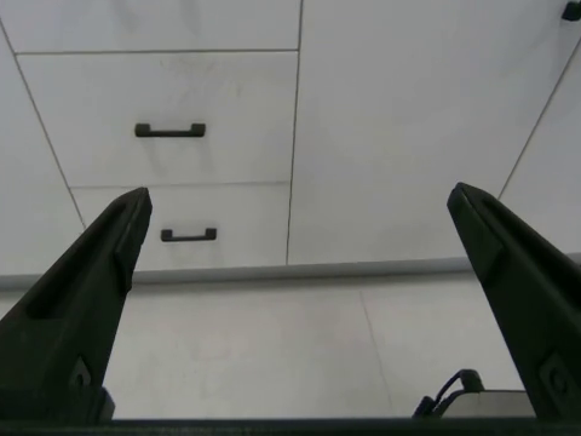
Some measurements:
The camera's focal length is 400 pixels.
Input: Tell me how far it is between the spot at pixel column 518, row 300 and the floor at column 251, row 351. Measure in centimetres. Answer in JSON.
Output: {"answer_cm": 73.0}
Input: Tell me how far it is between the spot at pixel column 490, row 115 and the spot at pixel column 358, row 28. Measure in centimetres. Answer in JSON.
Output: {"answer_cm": 26.6}
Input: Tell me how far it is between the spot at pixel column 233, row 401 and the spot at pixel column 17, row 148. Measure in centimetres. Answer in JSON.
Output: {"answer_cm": 54.9}
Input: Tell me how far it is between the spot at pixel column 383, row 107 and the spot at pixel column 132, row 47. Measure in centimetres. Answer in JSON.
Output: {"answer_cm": 36.3}
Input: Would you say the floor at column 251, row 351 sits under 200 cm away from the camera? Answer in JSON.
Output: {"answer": true}
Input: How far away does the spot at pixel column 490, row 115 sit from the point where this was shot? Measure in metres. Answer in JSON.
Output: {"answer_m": 0.640}
